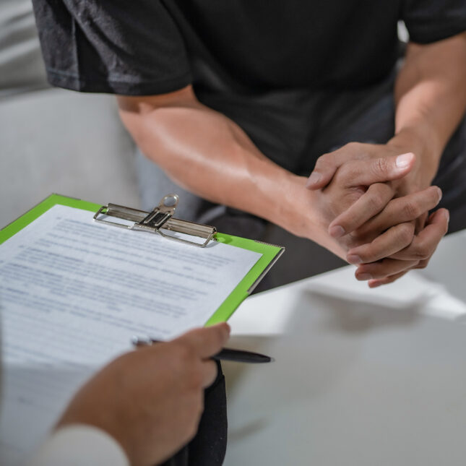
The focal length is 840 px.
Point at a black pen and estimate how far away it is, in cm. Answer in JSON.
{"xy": [221, 355], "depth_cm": 72.1}
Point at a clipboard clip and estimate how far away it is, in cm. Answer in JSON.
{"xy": [157, 220], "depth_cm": 82.5}
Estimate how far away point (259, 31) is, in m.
1.178
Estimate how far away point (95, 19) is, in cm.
103.6
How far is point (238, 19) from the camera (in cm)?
115.5
